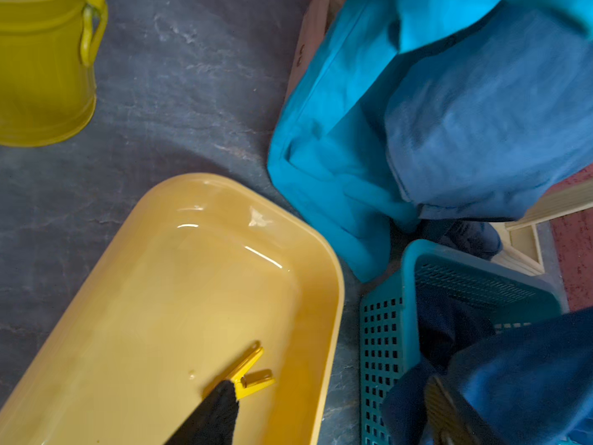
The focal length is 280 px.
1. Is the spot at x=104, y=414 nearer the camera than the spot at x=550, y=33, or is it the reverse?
The spot at x=550, y=33 is closer to the camera.
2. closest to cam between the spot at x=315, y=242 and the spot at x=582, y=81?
The spot at x=582, y=81 is the nearer one.
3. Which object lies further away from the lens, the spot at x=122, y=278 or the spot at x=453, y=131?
The spot at x=122, y=278 sits farther back.
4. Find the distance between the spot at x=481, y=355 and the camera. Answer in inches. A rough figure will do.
Somewhere near 6 in.
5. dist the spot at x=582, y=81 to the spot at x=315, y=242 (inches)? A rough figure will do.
Roughly 8 in in a straight line.
